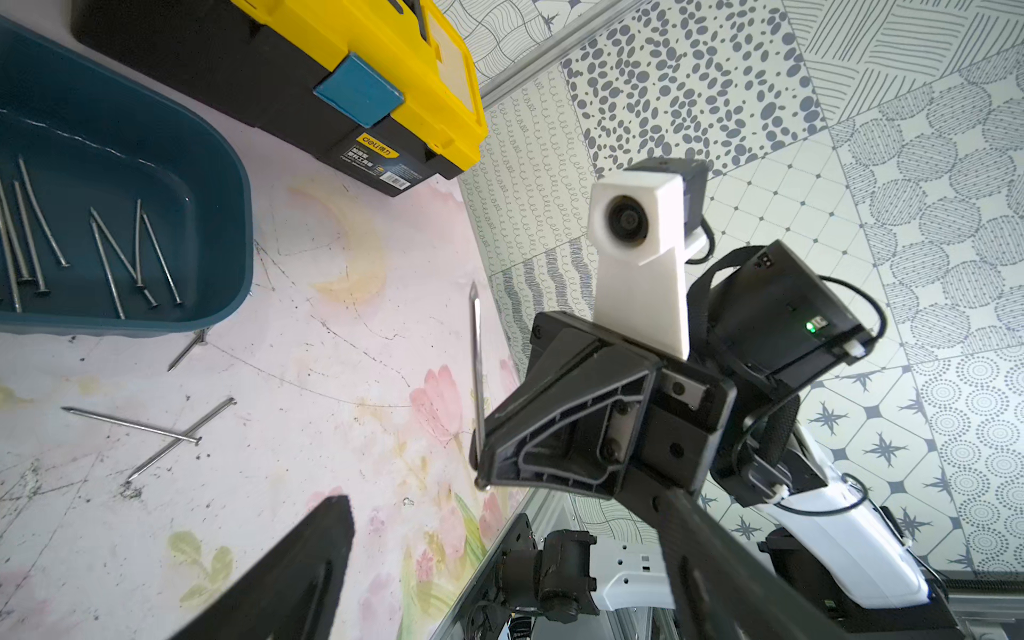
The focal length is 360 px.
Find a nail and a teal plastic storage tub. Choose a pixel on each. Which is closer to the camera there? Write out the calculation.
Nail: pixel (80, 412), depth ~ 22.7 cm
Teal plastic storage tub: pixel (112, 145), depth ~ 26.9 cm
Depths: 22.7 < 26.9
Answer: nail
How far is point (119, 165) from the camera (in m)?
0.27
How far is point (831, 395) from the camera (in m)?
0.58
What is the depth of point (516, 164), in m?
0.77
